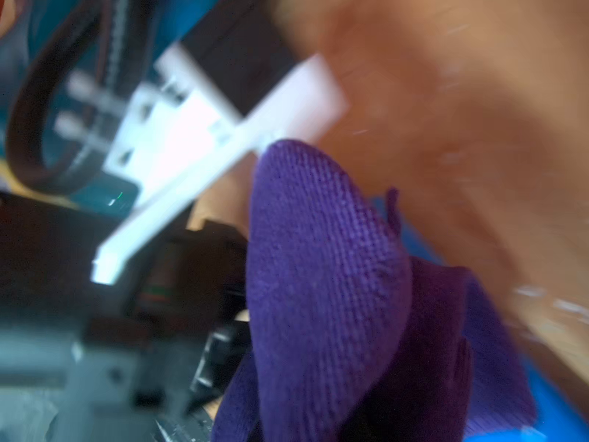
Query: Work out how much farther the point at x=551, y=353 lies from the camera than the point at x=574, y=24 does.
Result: Approximately 2.2 centimetres
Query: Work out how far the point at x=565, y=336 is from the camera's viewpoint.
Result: Approximately 11.1 centimetres
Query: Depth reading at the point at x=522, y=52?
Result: Approximately 10.0 centimetres
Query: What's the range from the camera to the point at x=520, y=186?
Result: Approximately 10.9 centimetres
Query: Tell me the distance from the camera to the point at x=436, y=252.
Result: Approximately 12.8 centimetres
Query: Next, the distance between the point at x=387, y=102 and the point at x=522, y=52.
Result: Approximately 5.8 centimetres
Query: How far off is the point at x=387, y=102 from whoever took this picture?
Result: Approximately 12.5 centimetres
